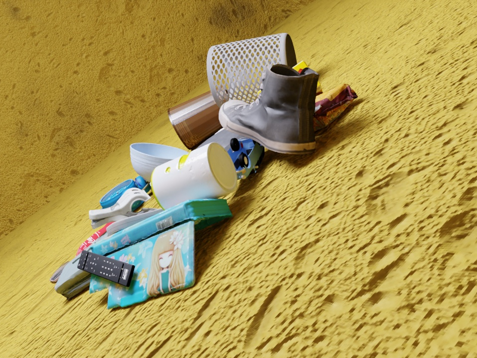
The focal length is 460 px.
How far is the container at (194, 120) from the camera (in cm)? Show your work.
Opposite edges: (174, 129), (219, 107)
Actual size ≈ 14.0 cm
Size in the image = √((219 − 174)² + (129 − 107)²) = 50 px
Depth = focal length × actual size ÷ size in the image = 460 × 14.0 ÷ 50 = 128.8 cm
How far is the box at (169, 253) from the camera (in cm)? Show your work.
Opposite edges: (90, 277), (230, 216)
Actual size ≈ 22.3 cm
Size in the image = √((230 − 90)² + (277 − 216)²) = 153 px
Depth = focal length × actual size ÷ size in the image = 460 × 22.3 ÷ 153 = 67.0 cm
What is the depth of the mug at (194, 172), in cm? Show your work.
Opposite edges: (154, 195), (233, 163)
Actual size ≈ 13.0 cm
Size in the image = √((233 − 154)² + (195 − 163)²) = 85 px
Depth = focal length × actual size ÷ size in the image = 460 × 13.0 ÷ 85 = 70.4 cm
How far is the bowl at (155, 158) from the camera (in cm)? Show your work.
Opposite edges: (129, 153), (187, 153)
Actual size ≈ 13.9 cm
Size in the image = 187 − 129 = 58 px
Depth = focal length × actual size ÷ size in the image = 460 × 13.9 ÷ 58 = 110.2 cm
